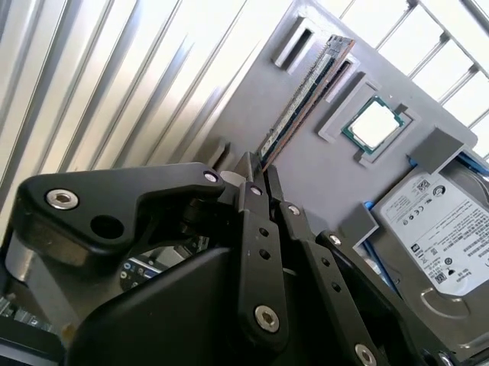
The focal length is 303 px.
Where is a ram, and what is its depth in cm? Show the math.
Pixel: (305, 88)
Edges: (265, 162), (344, 37)
Size in pixels = sqrt((344 - 265)^2 + (162 - 37)^2) = 148 px
Real size ≈ 6.6 cm
Distance from the camera = focal length * real size / size in pixels = 303 * 6.6 / 148 = 13.5 cm
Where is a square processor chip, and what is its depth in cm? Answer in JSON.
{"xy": [376, 123], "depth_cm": 24.5}
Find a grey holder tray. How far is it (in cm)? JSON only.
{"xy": [305, 174], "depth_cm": 28.1}
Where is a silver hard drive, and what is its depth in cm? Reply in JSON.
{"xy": [438, 229], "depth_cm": 22.6}
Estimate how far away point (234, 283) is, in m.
0.071
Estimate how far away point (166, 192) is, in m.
0.092
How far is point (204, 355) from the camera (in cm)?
5.7
